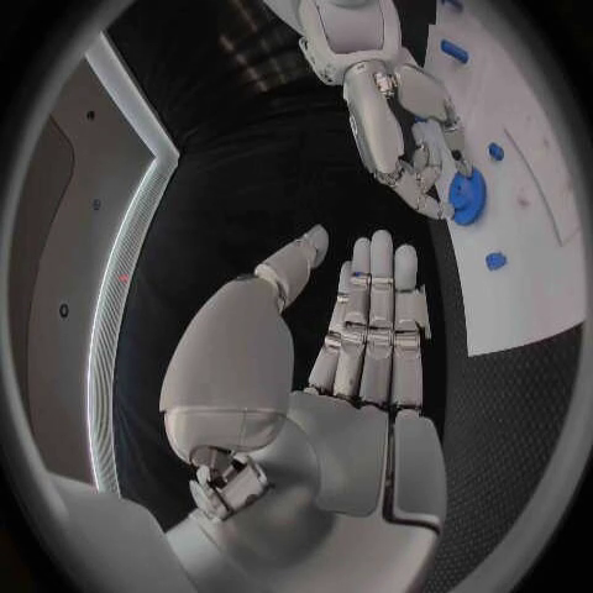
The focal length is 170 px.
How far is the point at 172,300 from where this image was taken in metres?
0.717

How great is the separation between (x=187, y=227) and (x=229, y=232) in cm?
37.0

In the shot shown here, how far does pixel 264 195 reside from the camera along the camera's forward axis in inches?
31.49

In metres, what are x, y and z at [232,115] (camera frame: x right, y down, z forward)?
(-0.548, -1.184, 1.008)

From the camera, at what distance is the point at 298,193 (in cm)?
75.6

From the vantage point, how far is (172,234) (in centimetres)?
90.4

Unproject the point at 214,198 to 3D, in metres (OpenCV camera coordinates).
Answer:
(-0.529, -0.488, 0.899)

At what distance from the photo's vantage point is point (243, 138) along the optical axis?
3.445 ft

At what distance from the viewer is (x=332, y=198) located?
2.300 ft

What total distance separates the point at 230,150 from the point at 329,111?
2.547ft

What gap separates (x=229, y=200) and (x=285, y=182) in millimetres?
337

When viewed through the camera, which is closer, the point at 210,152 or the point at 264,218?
the point at 264,218

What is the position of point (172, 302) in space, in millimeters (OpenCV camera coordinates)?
(-648, 20, 714)

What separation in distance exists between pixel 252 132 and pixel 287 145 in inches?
16.24

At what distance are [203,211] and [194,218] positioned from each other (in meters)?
0.069

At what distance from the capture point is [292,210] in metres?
0.732

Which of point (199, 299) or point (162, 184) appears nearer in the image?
point (199, 299)

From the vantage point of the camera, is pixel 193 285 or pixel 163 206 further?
pixel 163 206

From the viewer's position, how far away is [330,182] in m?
0.733

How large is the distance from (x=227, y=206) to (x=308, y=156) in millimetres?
503

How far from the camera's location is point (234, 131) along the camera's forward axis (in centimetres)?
111.8
